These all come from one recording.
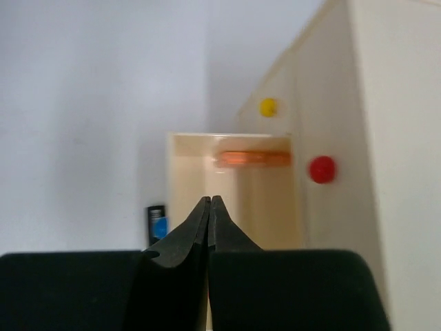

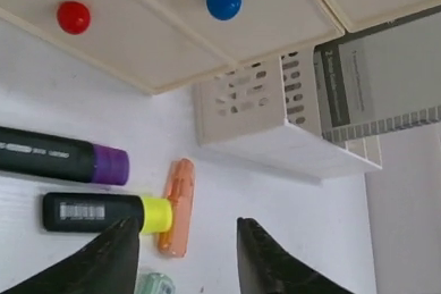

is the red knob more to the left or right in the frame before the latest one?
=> right
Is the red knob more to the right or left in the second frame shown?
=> left
